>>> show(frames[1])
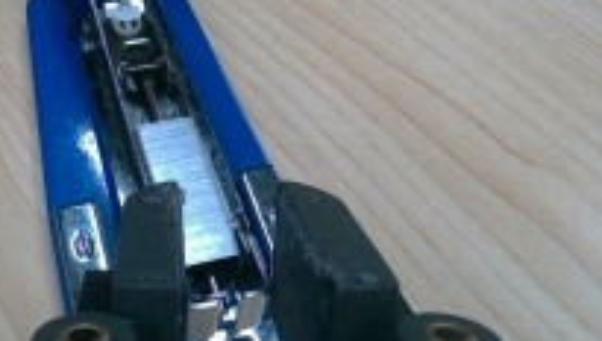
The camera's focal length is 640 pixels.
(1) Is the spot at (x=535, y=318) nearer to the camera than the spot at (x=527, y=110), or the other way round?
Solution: the spot at (x=535, y=318)
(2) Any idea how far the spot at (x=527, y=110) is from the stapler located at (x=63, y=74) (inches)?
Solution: 5.3 inches
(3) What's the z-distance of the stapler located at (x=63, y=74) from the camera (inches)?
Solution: 6.7 inches
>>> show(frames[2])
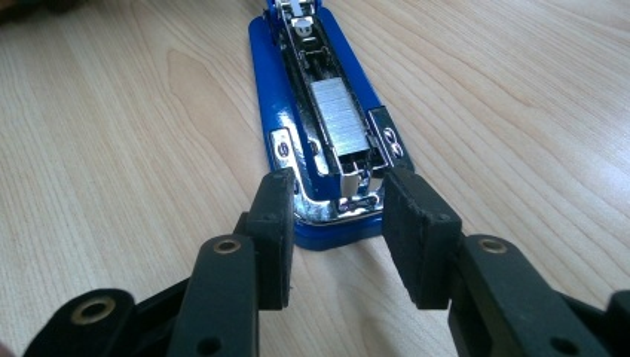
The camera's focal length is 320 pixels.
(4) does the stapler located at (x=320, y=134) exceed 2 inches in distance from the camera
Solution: yes
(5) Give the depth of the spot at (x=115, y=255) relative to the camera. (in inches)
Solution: 5.2 inches
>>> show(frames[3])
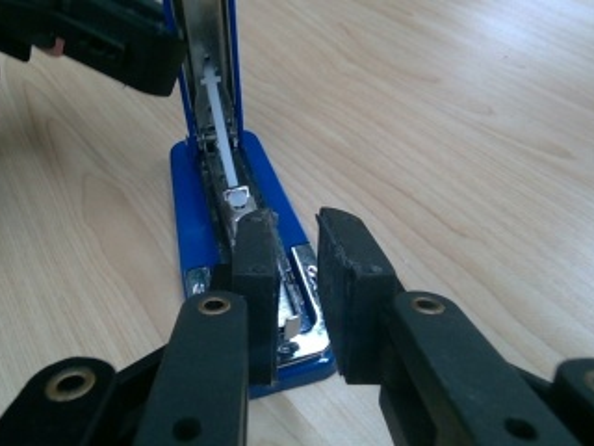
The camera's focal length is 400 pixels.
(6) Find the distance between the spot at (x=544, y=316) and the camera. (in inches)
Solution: 6.8 inches
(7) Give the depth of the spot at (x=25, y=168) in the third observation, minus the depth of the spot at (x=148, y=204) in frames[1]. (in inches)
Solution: 4.8 inches
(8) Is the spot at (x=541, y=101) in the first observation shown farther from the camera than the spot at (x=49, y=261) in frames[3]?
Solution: yes
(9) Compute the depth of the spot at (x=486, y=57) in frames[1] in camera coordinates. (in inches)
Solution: 8.5 inches
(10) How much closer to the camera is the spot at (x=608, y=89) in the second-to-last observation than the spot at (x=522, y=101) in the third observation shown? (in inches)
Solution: 4.1 inches
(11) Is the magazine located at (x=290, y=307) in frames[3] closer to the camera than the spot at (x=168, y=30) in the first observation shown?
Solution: yes
